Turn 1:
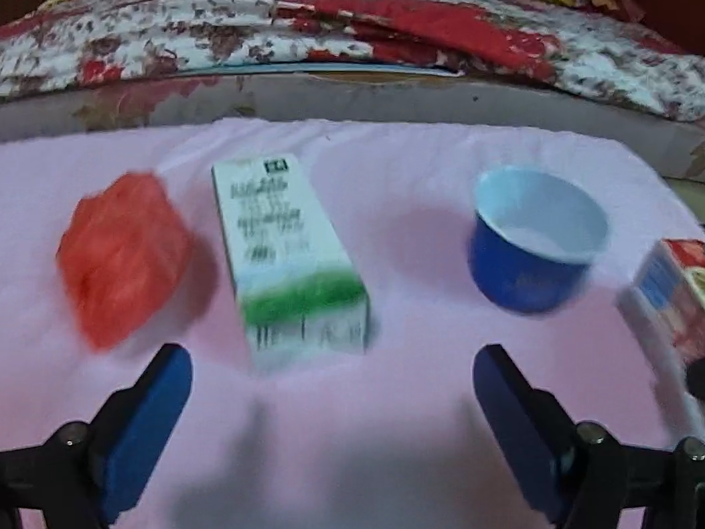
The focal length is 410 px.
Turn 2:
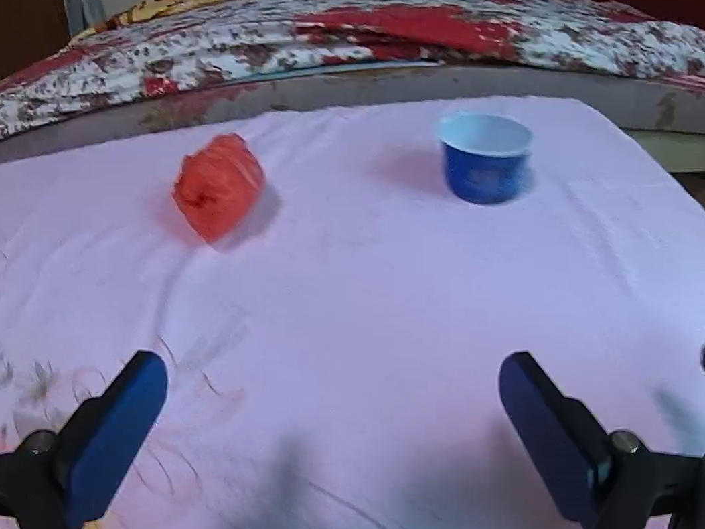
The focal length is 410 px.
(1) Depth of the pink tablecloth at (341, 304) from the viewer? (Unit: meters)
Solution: 0.254 meters
